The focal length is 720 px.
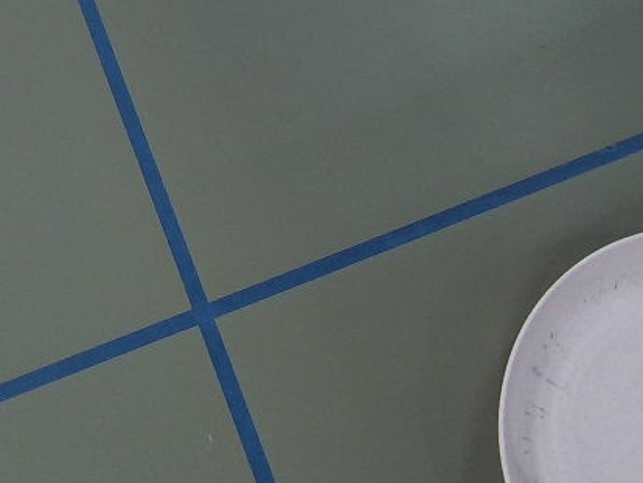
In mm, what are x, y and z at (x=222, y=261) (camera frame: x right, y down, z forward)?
(-58, 12, 422)

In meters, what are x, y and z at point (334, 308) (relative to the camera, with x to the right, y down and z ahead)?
(0.007, 0.039, 0.419)

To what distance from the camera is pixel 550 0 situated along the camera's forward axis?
0.47m

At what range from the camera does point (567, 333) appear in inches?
16.25

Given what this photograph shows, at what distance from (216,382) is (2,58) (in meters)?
0.25

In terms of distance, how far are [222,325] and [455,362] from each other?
0.13 metres

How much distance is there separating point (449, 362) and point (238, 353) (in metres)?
0.12

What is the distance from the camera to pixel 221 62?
0.45m

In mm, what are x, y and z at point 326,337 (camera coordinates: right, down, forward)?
(3, 55, 415)

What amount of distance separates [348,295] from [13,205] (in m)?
0.21

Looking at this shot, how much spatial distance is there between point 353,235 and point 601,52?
195mm

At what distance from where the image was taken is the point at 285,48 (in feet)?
1.49

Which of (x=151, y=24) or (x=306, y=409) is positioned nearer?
(x=306, y=409)

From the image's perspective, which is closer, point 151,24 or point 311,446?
point 311,446

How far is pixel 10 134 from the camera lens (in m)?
0.43

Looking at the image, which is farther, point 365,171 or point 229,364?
point 365,171

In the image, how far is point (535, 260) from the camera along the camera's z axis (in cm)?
43.1

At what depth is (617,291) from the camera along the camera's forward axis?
417 mm

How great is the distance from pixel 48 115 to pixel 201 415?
8.11 inches

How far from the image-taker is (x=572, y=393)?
1.341 ft

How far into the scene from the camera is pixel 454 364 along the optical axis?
41.6 centimetres
